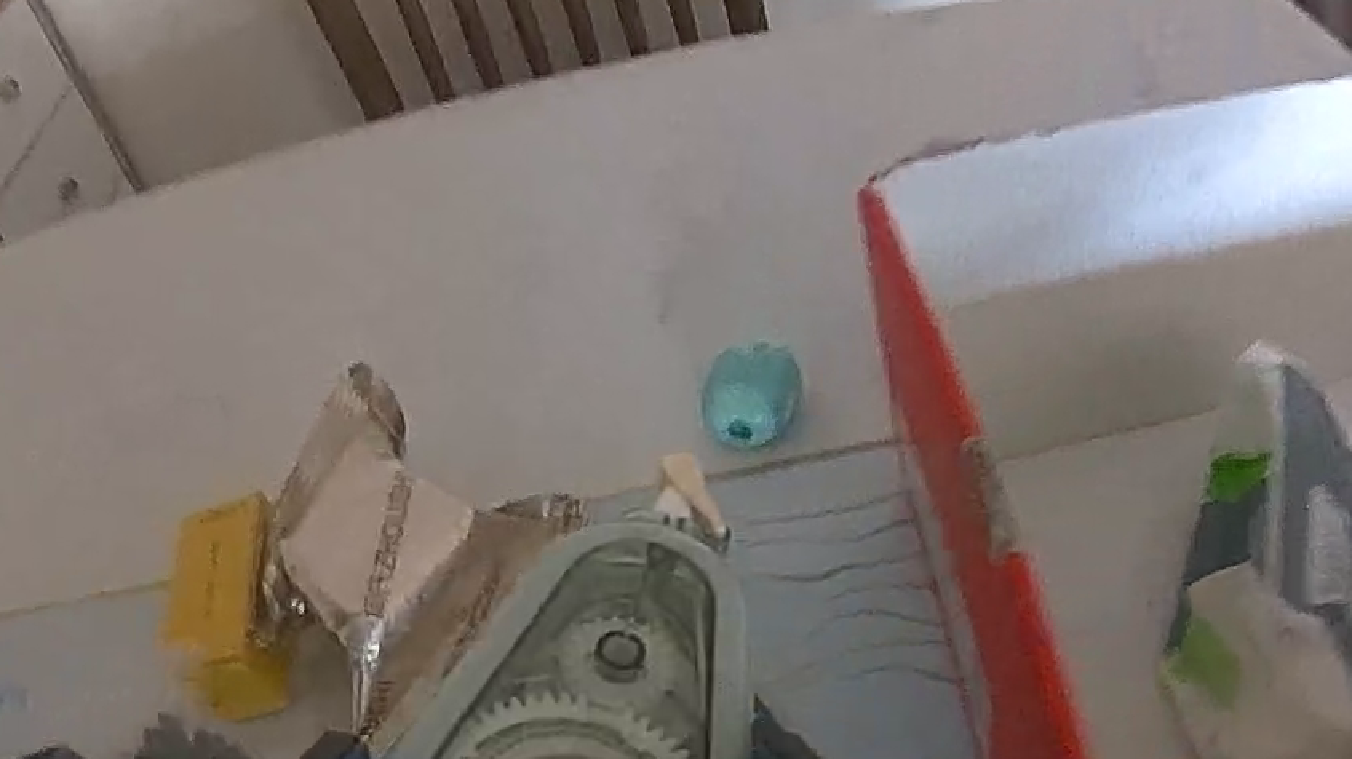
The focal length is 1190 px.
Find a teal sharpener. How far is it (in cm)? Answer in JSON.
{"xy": [748, 398], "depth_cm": 37.0}
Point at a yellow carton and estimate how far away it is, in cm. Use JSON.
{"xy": [224, 606], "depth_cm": 35.7}
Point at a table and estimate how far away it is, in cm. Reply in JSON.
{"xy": [432, 286], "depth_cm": 49.4}
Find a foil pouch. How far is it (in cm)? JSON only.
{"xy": [355, 545], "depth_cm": 33.8}
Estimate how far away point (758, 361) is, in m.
0.375
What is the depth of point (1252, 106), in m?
0.258
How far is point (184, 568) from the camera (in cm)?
37.2
